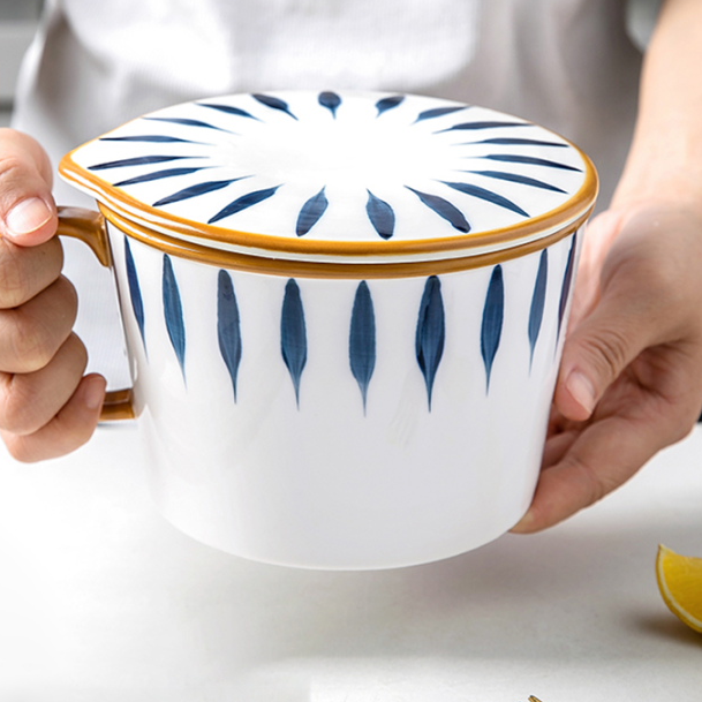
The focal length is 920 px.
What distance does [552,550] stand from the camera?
0.53 metres

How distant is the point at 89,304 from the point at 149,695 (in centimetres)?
37

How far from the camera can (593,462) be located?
0.53 metres

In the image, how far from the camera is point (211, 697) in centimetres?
43

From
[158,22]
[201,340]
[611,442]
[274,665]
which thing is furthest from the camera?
[158,22]

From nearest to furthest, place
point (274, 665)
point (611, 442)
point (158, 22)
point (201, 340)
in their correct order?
1. point (201, 340)
2. point (274, 665)
3. point (611, 442)
4. point (158, 22)

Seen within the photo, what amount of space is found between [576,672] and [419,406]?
6.7 inches

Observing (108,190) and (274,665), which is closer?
(108,190)

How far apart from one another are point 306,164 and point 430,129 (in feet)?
0.25

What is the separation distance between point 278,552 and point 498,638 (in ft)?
0.44

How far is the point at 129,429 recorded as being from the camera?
0.65 meters

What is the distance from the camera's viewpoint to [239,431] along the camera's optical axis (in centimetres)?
38

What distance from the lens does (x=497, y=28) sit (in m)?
0.69

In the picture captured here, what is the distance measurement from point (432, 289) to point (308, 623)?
22 cm

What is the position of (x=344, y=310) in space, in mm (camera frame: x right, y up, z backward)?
(-3, 15, -341)

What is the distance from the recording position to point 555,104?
73 centimetres

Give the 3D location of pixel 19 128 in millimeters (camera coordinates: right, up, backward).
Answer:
(-276, 185, -758)

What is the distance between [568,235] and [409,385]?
9 cm

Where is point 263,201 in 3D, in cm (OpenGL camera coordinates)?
(-3, 6, -35)

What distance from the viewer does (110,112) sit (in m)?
0.72

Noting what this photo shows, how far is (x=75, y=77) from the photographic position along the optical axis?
2.40 ft

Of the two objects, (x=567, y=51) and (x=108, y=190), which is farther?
(x=567, y=51)

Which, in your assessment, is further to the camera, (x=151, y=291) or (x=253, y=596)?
(x=253, y=596)
